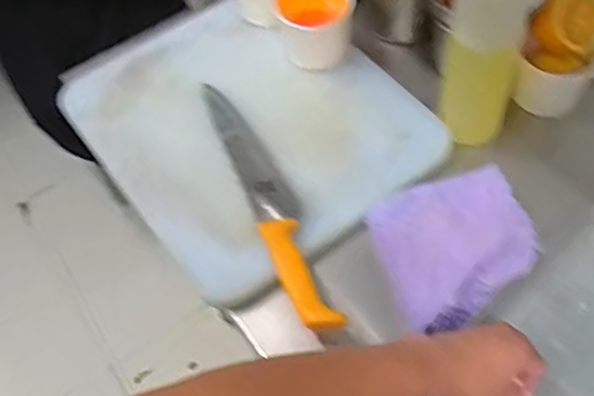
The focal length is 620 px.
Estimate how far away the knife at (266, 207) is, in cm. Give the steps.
Edges: (218, 90), (320, 331)
Actual size across the line of sight ≈ 28.2 cm
Apparent size = sqrt((320 - 218)^2 + (331 - 90)^2) = 262 px
Depth = focal length * actual size / apparent size = 620 * 28.2 / 262 = 66.7 cm
